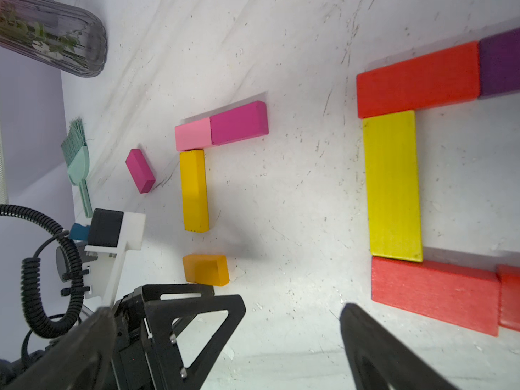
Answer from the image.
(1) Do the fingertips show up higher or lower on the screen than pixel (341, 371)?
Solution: higher
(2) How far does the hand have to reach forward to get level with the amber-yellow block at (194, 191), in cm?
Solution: 18.3
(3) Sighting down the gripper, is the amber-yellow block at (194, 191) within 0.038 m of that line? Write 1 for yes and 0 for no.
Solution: 0
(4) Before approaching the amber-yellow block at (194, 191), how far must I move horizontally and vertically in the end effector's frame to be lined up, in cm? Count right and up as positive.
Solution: -3.7, -4.5
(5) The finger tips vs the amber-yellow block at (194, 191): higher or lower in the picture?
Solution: lower
